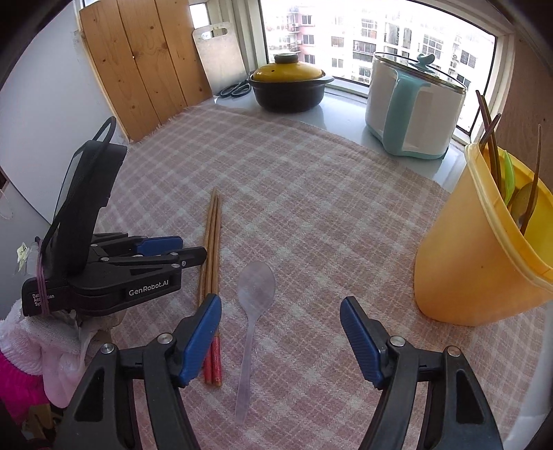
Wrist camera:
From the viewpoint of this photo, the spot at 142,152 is 377 millimetres away.
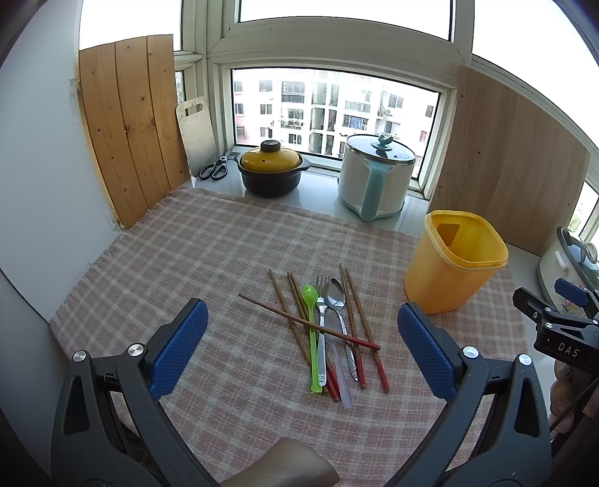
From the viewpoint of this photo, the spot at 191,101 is 535 millimetres away.
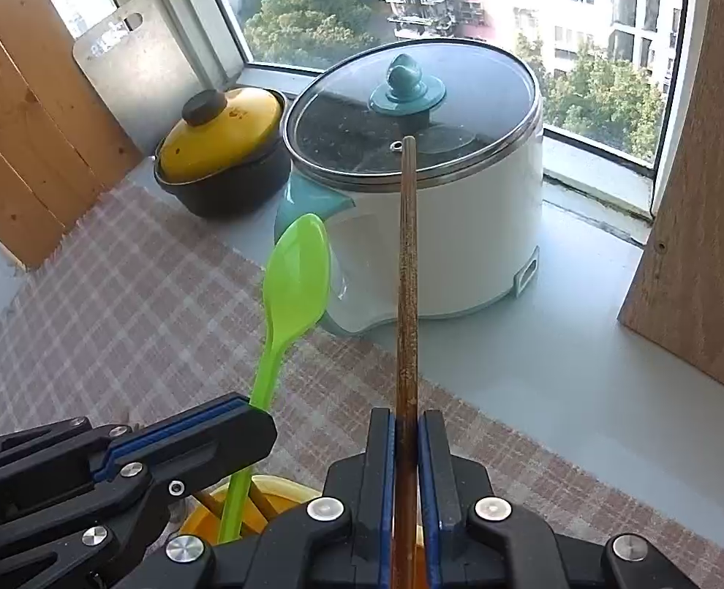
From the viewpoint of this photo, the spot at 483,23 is 352 millimetres away.
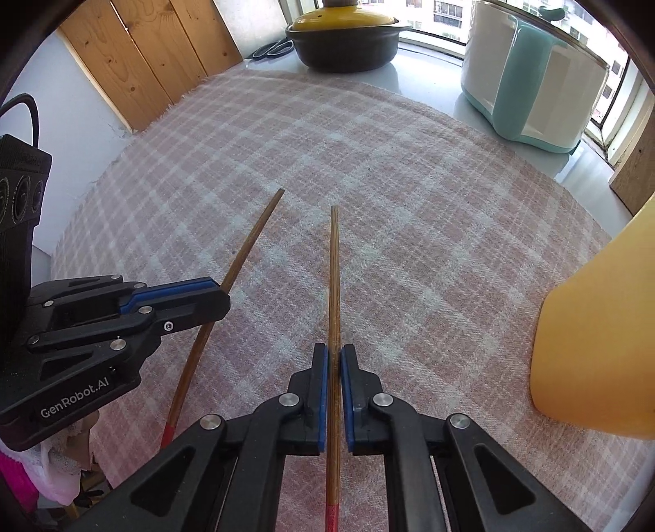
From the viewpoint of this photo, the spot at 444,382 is 128 millimetres away.
